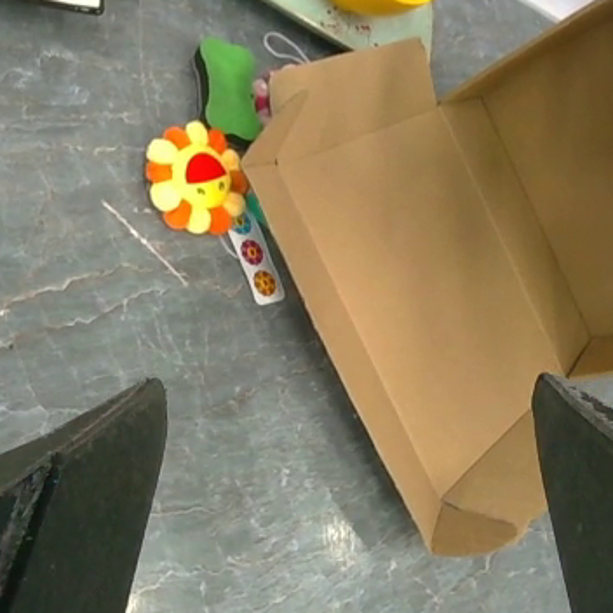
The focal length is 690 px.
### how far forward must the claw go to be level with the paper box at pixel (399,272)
25.9 centimetres or so.

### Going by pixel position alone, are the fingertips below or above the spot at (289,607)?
The fingertips appear above the spot at (289,607) in the photo.

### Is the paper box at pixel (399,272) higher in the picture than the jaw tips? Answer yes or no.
Yes.

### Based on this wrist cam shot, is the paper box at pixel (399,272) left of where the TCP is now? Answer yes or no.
no

